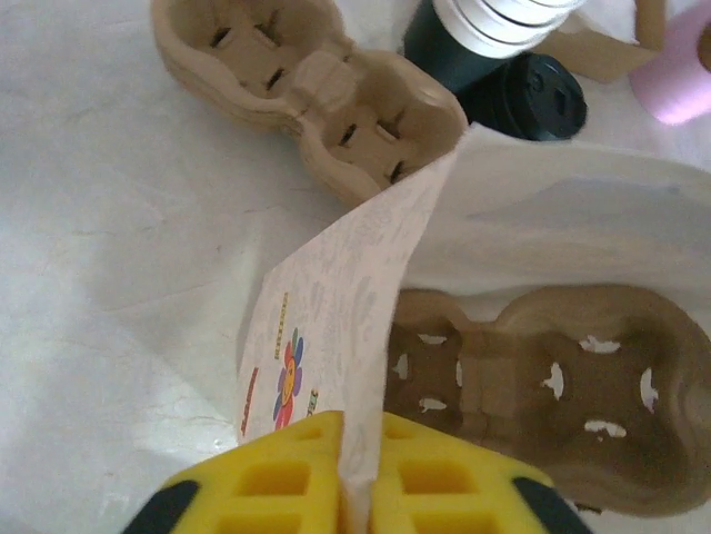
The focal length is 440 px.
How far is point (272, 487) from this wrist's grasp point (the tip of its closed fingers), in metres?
0.026

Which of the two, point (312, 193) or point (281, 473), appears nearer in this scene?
point (281, 473)

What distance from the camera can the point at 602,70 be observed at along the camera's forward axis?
1.415 feet

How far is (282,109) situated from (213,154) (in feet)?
0.261

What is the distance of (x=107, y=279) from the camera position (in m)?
0.291

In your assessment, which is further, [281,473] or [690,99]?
[690,99]

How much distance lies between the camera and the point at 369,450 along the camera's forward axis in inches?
2.61

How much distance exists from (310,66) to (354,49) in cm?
3.8

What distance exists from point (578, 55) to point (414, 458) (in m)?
0.465

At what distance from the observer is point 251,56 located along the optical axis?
1.015ft

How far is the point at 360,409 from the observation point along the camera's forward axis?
70mm

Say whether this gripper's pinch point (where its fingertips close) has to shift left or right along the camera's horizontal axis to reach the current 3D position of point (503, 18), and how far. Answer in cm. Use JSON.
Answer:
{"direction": "right", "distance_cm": 9.2}

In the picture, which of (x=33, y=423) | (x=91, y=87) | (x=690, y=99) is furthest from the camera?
(x=690, y=99)

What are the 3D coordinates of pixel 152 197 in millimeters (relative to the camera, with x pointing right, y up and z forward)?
(-138, 50, 306)

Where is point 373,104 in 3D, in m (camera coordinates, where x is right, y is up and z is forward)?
(0.018, 0.122, 0.324)

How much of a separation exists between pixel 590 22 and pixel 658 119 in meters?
0.153

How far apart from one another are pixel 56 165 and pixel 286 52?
0.176 meters

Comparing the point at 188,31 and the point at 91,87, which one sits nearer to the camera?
the point at 188,31

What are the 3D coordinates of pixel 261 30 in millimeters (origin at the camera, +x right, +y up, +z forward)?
(-63, 172, 313)

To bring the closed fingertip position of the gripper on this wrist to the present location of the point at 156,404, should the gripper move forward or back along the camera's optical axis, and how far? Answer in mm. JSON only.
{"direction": "forward", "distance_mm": 198}

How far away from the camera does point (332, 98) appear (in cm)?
28.1

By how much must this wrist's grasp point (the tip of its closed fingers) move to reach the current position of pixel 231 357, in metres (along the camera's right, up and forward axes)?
(-0.084, -0.028, 0.216)

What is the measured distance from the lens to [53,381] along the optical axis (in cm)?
27.5

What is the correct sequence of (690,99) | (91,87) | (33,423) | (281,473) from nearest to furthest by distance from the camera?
(281,473) < (33,423) < (91,87) < (690,99)

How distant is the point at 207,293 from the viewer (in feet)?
1.015

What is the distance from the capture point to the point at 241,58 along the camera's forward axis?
30.6 centimetres

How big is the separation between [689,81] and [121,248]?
0.528 m
